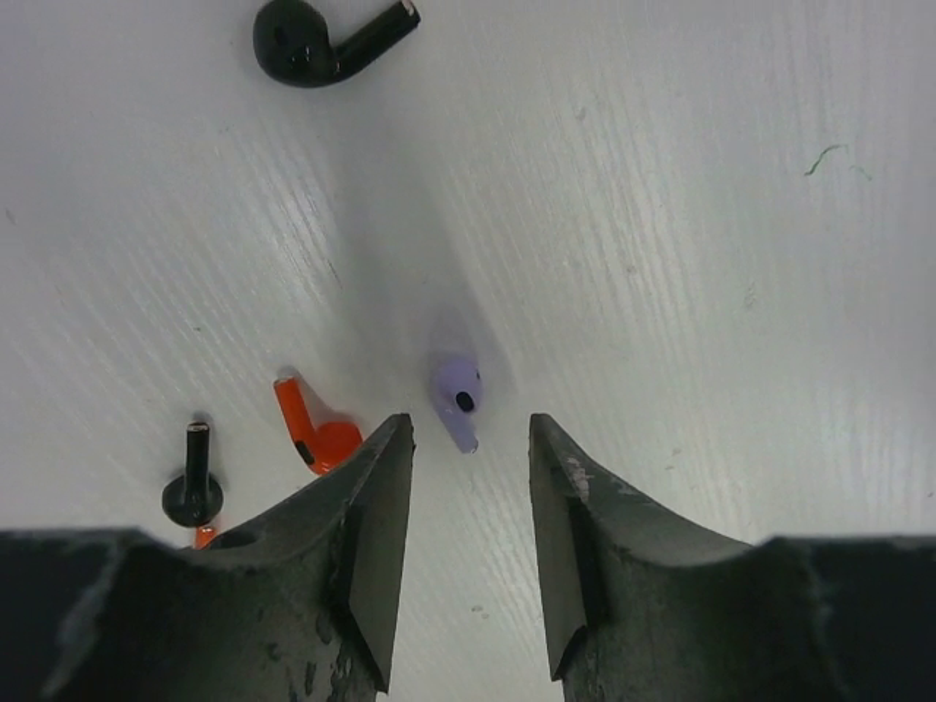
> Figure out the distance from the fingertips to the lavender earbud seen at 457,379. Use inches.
0.5 in
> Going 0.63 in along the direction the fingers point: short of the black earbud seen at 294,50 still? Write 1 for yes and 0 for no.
1
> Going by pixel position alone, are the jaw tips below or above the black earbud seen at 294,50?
below
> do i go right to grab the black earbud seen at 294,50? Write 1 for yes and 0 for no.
0
